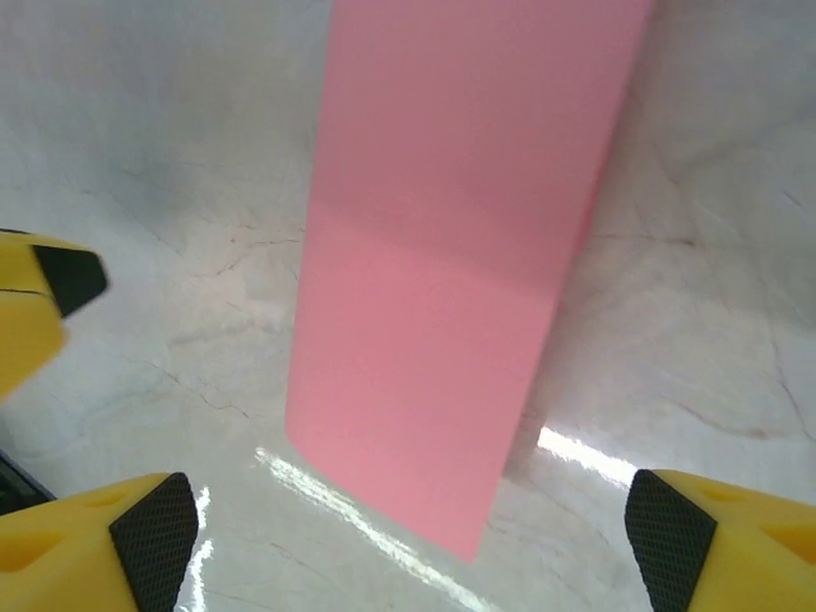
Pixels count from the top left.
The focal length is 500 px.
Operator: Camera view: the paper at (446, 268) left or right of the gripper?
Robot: right
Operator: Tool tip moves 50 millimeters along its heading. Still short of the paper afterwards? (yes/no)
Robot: Yes
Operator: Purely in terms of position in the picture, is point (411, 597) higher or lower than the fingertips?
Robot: Lower
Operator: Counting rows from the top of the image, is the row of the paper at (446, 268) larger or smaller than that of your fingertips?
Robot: Smaller
